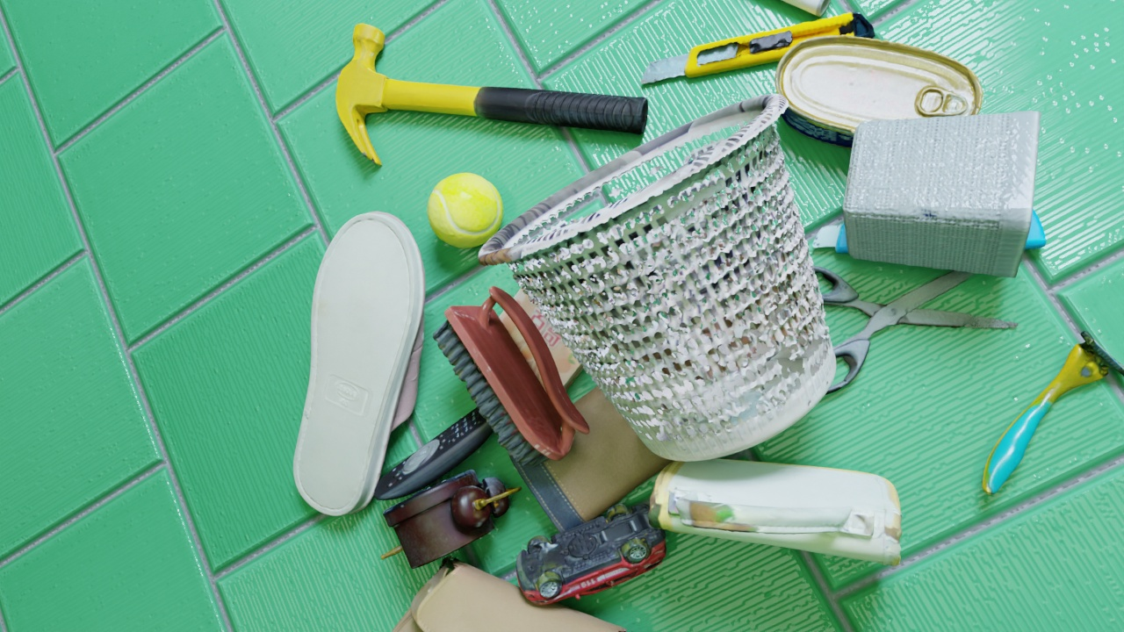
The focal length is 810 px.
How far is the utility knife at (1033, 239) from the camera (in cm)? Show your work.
Opposite edges: (817, 234), (1044, 229)
Physical span parallel to the image plane ≈ 17.3 cm
Span in pixels = √((1044 − 817)² + (234 − 229)²) = 227 px
Distance = focal length × physical span ÷ span in pixels = 810 × 17.3 ÷ 227 = 61.7 cm
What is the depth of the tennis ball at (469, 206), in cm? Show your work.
Opposite edges: (466, 172), (466, 248)
Physical span parallel to the image plane ≈ 6.6 cm
Span in pixels = 248 − 172 = 76 px
Distance = focal length × physical span ÷ span in pixels = 810 × 6.6 ÷ 76 = 70.3 cm
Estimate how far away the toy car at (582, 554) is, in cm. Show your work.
Opposite edges: (519, 585), (662, 530)
Physical span parallel to the image plane ≈ 12.0 cm
Span in pixels = √((662 − 519)² + (585 − 530)²) = 153 px
Distance = focal length × physical span ÷ span in pixels = 810 × 12.0 ÷ 153 = 63.5 cm
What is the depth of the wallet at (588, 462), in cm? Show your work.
Opposite edges: (535, 498), (630, 426)
Physical span parallel to the image plane ≈ 9.7 cm
Span in pixels = √((630 − 535)² + (498 − 426)²) = 119 px
Distance = focal length × physical span ÷ span in pixels = 810 × 9.7 ÷ 119 = 66.0 cm
